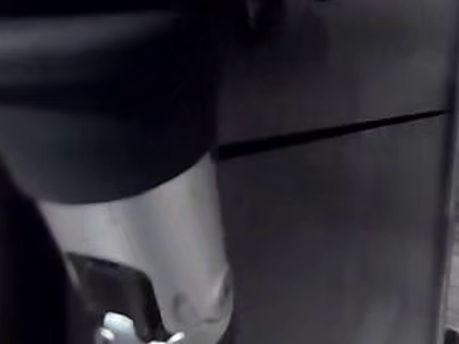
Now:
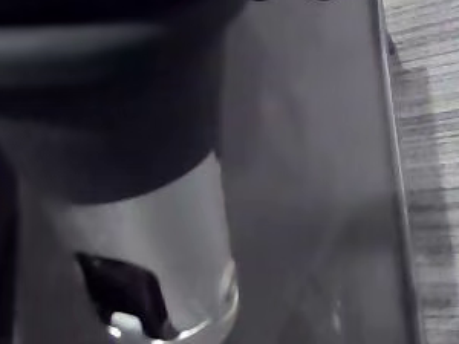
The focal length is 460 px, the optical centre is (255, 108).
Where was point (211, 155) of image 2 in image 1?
on the gripper
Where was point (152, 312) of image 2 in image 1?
on the gripper
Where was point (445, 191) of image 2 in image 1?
out of view
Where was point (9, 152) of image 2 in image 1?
on the gripper
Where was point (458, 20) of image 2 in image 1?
out of view
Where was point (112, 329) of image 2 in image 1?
on the gripper
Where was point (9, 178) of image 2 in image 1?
on the gripper
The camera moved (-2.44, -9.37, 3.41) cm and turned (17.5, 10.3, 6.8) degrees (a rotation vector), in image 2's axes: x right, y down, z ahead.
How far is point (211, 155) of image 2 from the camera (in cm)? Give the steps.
Match in image 1: it moves with the camera, so can't triangulate
Depth by eye ~ 7.2 cm
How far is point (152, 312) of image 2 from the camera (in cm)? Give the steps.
Match in image 1: it moves with the camera, so can't triangulate
Depth by eye ~ 7.2 cm
